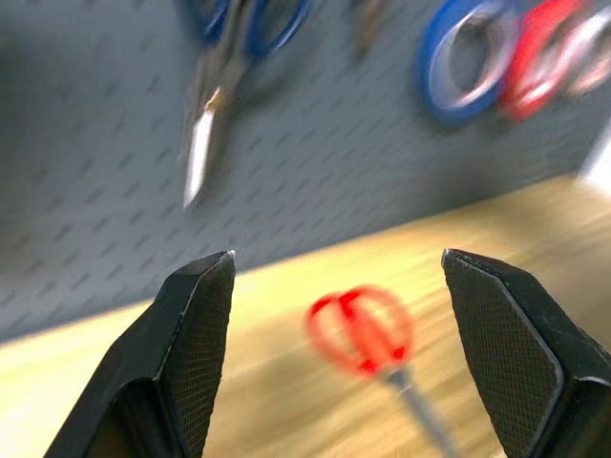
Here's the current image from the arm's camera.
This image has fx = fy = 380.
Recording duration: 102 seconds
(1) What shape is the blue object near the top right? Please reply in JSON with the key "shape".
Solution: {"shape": "ring"}
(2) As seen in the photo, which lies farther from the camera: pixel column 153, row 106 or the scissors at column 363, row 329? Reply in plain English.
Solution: the scissors at column 363, row 329
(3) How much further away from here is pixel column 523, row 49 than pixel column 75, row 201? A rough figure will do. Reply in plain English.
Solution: 8 centimeters more distance.
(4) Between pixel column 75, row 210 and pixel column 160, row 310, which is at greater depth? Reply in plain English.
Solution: Pixel column 75, row 210 is further away.
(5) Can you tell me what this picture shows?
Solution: Two black gripper fingers reach over a wooden surface where red-handled scissors lie, with blue-handled scissors and rolls of what looks like tape on a grey panel behind.
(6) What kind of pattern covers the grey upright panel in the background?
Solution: It is covered with regular rows of small dark marks that look like holes or slots.
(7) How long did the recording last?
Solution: 102 seconds
